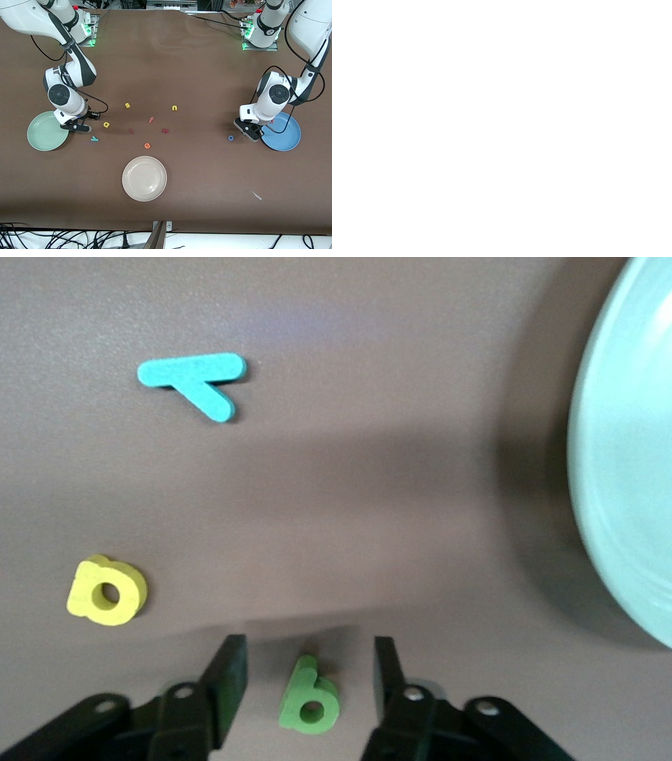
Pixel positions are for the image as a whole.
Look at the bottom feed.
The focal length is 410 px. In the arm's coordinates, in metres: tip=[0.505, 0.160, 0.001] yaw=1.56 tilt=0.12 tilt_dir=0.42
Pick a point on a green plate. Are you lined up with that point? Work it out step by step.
Green plate: at (631, 467)
Spot straight below the gripper: (312, 647)
Gap right in the picture ~ 0.125 m
Gap up in the picture ~ 0.074 m
Picture right, in the arm's axes = (cos(yaw), sin(yaw)) = (cos(1.56), sin(1.56)) = (0.011, 1.000)
Picture up, in the arm's axes = (-sin(yaw), cos(yaw)) = (-1.000, 0.011)
Move = gap right * picture right + gap up * picture up = 0.125 * (0.011, 1.000) + 0.074 * (-1.000, 0.011) = (-0.073, 0.126) m
Goal = tip + move = (0.505, 0.160) + (-0.073, 0.126) = (0.432, 0.286) m
Length of the move = sqrt((-0.073)**2 + 0.126**2) = 0.146 m
Lined up (within 0.02 m)? 0.146 >= 0.02, so no
